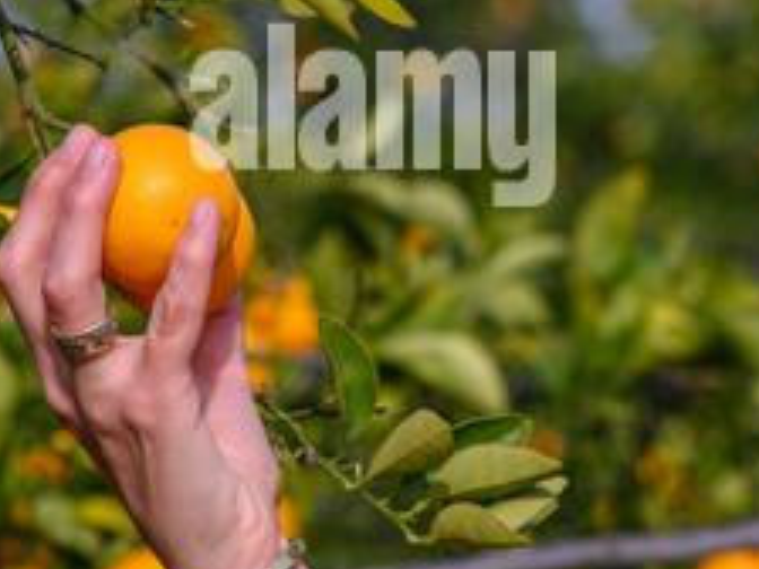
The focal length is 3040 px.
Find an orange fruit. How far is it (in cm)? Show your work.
Position in the image: (167, 211)
Edges: (150, 303), (167, 127)
Span in pixels = √((167 − 150)² + (303 − 127)²) = 177 px
True span ≈ 6.5 cm
Distance from the camera = focal length × true span / span in pixels = 3040 × 6.5 / 177 = 111.6 cm
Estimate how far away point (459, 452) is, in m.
1.192
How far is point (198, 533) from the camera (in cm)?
109.3
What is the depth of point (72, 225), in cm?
106.5
